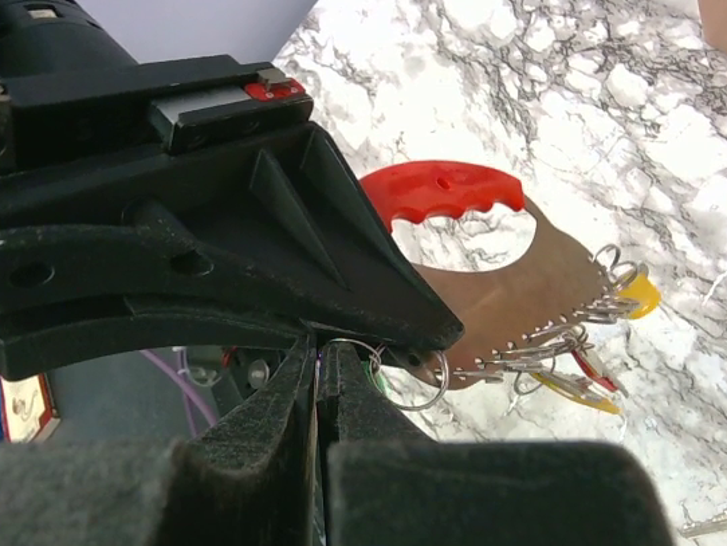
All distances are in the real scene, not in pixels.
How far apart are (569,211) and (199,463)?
41.3 cm

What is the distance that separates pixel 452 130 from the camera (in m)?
0.486

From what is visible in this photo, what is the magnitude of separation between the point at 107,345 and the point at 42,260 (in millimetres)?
37

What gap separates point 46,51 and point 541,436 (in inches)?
14.61

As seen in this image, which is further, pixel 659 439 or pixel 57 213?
pixel 659 439

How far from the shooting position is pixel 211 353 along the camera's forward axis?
61.5cm

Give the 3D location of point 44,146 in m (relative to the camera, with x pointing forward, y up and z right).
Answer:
(0.116, 0.028, -0.072)

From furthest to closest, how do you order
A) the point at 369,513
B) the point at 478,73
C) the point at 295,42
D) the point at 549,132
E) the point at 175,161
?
the point at 295,42
the point at 478,73
the point at 549,132
the point at 175,161
the point at 369,513

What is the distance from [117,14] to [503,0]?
0.424 metres

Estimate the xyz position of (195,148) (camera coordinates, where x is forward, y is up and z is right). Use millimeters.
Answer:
(136, 32, -44)

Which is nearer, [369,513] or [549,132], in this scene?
[369,513]

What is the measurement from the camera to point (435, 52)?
0.517 metres

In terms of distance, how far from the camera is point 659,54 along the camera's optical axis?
1.286 ft

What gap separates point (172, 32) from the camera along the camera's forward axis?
63.3 centimetres

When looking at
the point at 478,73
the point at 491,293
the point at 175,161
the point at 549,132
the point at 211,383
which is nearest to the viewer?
the point at 175,161

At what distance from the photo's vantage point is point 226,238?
14.2 centimetres

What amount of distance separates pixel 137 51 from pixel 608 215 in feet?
1.840

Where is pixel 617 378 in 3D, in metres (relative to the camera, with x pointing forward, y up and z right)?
(0.363, -0.072, 0.174)

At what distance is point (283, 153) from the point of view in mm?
158

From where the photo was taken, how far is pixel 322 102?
597 millimetres

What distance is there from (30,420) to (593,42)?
0.883 metres

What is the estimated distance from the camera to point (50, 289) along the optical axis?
0.112m

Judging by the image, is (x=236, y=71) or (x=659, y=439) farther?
(x=659, y=439)
